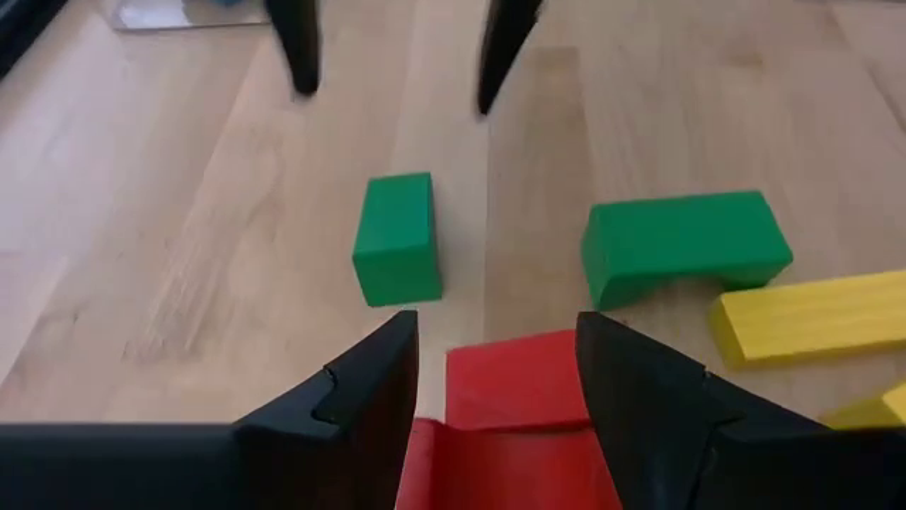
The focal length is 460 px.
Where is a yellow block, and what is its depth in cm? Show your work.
Position in the image: (813, 315)
Edge pixels: (806, 282), (816, 359)
Size in the image = sqrt((816 - 806)^2 + (359 - 282)^2) = 78 px
Real size: about 2.6 cm
Depth = focal length * real size / size in the image = 460 * 2.6 / 78 = 15.3 cm
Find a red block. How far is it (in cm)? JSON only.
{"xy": [517, 383], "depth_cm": 15.0}
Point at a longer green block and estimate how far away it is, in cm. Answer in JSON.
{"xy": [685, 247], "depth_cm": 15.3}
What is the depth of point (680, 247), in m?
0.153
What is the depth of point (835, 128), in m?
0.209
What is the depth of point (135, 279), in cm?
19.7
